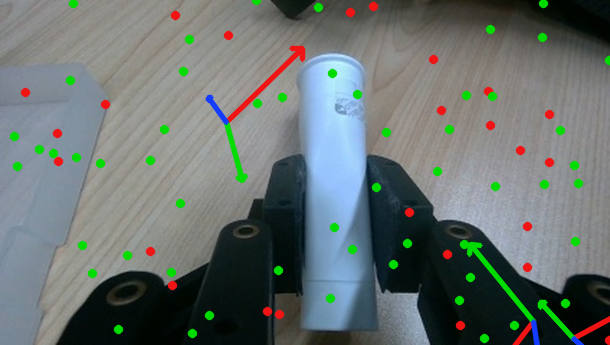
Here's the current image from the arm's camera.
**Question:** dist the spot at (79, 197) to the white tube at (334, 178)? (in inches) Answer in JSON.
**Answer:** {"value_in": 4.2}

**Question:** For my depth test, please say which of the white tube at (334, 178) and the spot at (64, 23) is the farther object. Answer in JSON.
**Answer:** {"value": "spot at (64, 23)"}

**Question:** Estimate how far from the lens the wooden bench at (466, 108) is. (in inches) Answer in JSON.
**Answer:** {"value_in": 5.6}

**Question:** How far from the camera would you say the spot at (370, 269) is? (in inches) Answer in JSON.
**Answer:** {"value_in": 3.0}

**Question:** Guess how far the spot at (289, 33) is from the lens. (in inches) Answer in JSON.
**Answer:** {"value_in": 6.6}

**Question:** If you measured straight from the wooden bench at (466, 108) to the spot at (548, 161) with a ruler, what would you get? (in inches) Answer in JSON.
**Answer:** {"value_in": 1.5}

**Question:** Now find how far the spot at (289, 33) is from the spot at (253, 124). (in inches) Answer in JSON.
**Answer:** {"value_in": 2.5}

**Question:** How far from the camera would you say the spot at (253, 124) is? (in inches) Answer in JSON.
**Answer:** {"value_in": 5.5}

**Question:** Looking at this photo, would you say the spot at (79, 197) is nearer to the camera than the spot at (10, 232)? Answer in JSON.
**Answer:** {"value": false}

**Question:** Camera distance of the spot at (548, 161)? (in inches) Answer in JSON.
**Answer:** {"value_in": 5.0}

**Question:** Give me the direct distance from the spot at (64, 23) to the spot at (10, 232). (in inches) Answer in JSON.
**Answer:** {"value_in": 5.5}

